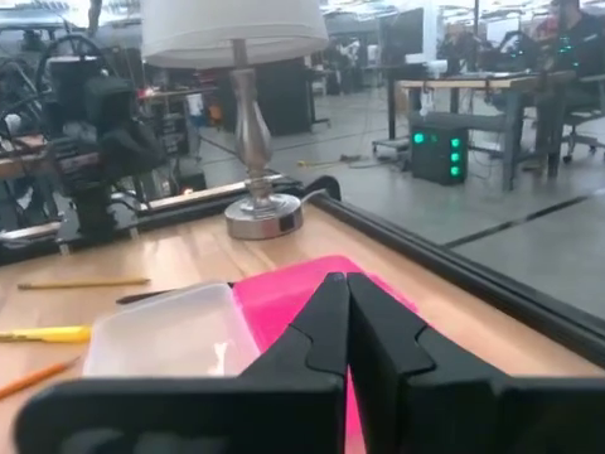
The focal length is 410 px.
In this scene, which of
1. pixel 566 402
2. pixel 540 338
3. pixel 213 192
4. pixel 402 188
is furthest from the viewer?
pixel 402 188

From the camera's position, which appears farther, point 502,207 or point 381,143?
point 381,143

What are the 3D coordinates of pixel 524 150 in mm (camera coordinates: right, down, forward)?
(1821, -624, 3274)

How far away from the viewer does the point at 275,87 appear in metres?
4.954

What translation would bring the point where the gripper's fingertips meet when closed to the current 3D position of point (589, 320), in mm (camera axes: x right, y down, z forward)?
(239, 65, 241)

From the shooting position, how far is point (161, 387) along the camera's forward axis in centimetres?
3.4

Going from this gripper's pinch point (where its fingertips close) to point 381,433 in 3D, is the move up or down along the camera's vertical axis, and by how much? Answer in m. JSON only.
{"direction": "down", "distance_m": 0.021}

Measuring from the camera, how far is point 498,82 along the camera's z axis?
2.789 metres

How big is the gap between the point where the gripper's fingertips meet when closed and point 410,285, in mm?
372

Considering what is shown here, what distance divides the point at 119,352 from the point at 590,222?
2.841 m

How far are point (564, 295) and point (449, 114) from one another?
80.22 inches

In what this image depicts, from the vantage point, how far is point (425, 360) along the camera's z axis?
6.2 centimetres

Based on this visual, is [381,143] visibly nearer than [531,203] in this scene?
No

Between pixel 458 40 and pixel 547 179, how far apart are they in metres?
1.408

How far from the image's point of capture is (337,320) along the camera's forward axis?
0.076 m

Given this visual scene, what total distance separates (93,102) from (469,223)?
250.4 centimetres

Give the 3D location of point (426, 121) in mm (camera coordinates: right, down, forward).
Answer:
(1046, -887, 3404)

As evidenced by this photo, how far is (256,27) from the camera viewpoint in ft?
1.625

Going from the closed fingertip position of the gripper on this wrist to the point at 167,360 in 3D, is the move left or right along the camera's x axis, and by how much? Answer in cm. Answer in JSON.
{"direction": "left", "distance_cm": 13.9}

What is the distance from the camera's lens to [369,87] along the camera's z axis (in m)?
5.087

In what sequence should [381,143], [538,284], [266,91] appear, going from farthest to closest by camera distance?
[266,91]
[381,143]
[538,284]

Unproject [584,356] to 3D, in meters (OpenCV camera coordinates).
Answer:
(0.232, 0.106, 0.327)

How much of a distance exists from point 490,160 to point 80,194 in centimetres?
360.5

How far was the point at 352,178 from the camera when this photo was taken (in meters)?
3.859

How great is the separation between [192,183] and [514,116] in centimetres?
236.8

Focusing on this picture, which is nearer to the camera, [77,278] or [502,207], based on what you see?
[77,278]

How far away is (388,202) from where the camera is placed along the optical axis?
3.168 m
